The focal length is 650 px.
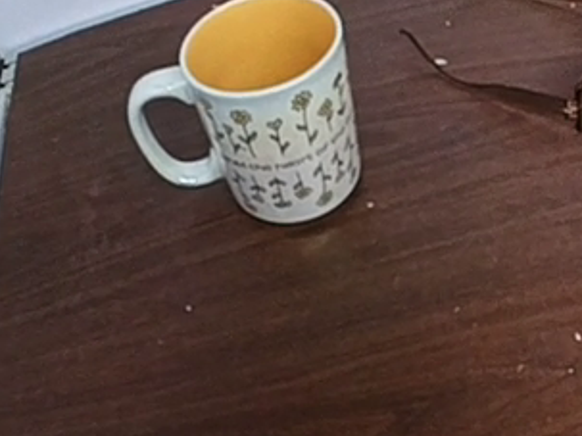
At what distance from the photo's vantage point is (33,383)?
0.38 meters

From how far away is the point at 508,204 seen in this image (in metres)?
0.39

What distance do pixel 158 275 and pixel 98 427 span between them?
0.341ft

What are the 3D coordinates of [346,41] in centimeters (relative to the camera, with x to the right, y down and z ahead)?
(4.2, -14.2, 50.4)

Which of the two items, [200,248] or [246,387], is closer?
[246,387]

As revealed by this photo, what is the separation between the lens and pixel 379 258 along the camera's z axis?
1.267 feet

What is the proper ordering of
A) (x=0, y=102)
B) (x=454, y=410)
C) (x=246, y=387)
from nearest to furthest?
(x=454, y=410) < (x=246, y=387) < (x=0, y=102)

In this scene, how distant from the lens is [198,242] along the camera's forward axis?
0.42 m

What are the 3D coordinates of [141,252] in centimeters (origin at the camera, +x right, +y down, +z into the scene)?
(-10.0, 2.2, 42.3)

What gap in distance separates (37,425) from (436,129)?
32.6cm

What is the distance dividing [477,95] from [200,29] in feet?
0.68

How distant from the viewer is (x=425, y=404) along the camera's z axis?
32.9 cm

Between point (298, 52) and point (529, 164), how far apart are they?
0.545ft

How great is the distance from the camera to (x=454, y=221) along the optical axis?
39.0cm

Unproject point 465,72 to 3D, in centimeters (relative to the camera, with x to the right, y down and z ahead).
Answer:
(12.8, -11.1, 46.3)

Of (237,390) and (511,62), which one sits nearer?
(237,390)

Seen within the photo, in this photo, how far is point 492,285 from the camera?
0.36 meters

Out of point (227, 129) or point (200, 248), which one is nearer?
point (227, 129)

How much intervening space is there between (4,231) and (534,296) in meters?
0.38

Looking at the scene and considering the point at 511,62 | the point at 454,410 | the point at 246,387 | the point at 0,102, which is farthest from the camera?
the point at 0,102

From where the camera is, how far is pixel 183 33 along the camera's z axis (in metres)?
0.55

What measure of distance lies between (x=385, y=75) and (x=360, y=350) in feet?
0.72

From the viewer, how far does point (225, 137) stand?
0.35 metres
